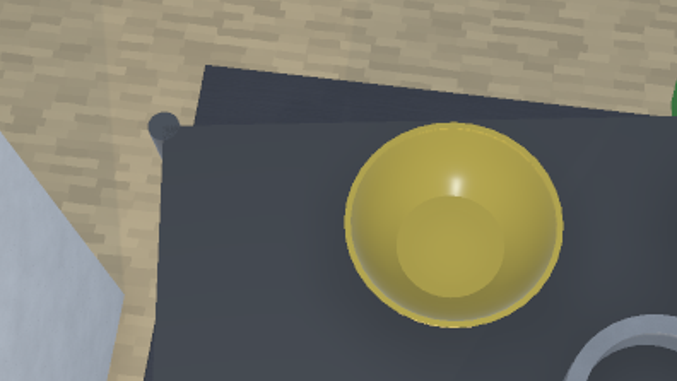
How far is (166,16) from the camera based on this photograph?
219.7cm

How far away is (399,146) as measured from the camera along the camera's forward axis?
0.569 metres

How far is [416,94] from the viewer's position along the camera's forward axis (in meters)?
1.098

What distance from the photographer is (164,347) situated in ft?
1.879
